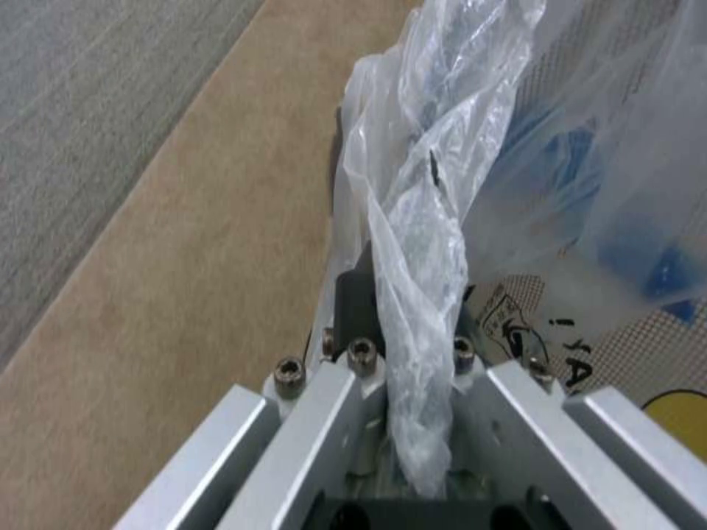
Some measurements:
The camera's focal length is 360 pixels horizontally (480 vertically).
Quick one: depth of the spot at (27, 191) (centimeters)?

52.8 centimeters

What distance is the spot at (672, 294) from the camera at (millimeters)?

190 millimeters

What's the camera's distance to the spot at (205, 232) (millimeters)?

509 millimeters

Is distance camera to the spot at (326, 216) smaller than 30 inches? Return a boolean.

true

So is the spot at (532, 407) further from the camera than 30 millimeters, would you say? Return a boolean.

true

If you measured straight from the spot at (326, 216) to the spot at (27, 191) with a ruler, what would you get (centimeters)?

45.0 centimeters

